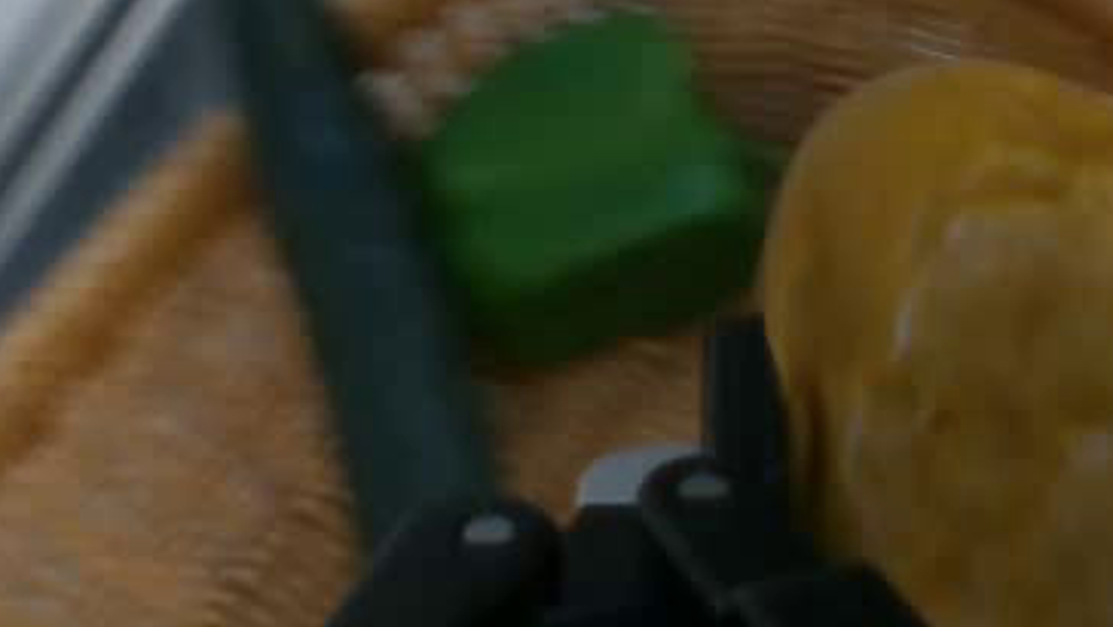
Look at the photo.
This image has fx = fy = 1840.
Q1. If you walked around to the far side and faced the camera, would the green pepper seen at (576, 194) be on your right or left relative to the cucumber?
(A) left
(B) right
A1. A

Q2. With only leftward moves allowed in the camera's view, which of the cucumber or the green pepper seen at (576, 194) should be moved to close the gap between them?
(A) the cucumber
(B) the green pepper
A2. B

